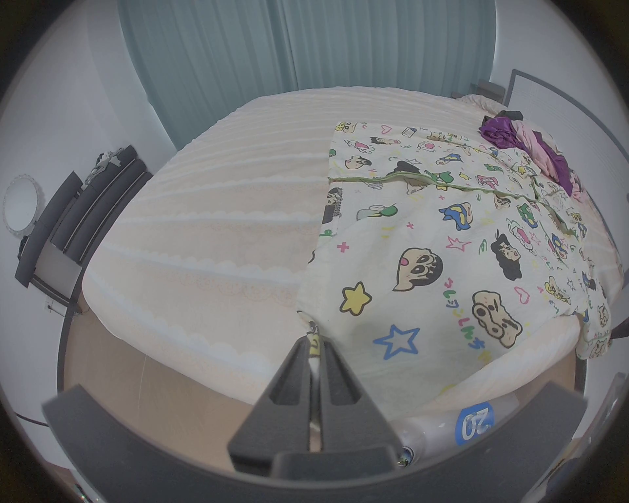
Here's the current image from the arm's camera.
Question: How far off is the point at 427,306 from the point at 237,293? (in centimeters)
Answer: Roughly 15.7 centimeters.

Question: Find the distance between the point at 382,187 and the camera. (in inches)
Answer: Roughly 7.8 inches.

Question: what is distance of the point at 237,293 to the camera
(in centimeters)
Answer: Roughly 14.7 centimeters.

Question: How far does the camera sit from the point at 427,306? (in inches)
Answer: Roughly 4.0 inches.

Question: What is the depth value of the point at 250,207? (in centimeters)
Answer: Roughly 21.4 centimeters.

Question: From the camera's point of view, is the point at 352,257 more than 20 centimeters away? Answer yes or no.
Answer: No.

